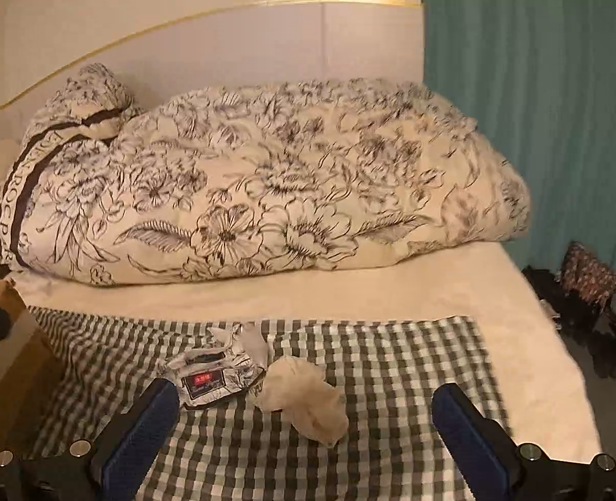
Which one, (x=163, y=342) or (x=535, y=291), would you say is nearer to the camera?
(x=163, y=342)

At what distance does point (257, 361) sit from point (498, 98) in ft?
4.036

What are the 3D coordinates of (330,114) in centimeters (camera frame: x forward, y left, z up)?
(59.2, -4.4, 27.5)

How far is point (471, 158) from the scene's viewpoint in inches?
19.90

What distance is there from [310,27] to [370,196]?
81.2 cm

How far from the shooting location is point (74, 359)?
0.320m

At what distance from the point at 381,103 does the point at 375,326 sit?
0.446 metres

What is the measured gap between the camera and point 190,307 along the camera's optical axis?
1.391 feet

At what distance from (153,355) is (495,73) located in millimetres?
1316

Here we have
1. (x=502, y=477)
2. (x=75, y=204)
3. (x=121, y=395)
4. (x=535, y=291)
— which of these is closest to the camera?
(x=502, y=477)

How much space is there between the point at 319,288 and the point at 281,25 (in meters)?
0.952

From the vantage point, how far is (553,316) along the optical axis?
1082 millimetres

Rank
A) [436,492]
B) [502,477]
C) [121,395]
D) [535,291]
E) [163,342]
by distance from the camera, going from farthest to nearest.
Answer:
[535,291]
[163,342]
[121,395]
[436,492]
[502,477]

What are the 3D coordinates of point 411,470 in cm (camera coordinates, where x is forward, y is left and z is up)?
(20.4, -8.7, -17.8)

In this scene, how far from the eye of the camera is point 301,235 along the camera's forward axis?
1.444ft

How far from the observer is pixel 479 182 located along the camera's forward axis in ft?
1.581

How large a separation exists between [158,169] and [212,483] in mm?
450

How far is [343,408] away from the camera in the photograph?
0.246m

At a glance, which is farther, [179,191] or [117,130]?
[117,130]

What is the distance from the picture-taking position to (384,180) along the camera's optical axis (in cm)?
47.0

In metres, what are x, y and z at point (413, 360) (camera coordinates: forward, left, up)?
(0.307, -0.113, -0.114)

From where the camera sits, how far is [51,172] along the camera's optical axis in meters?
0.454
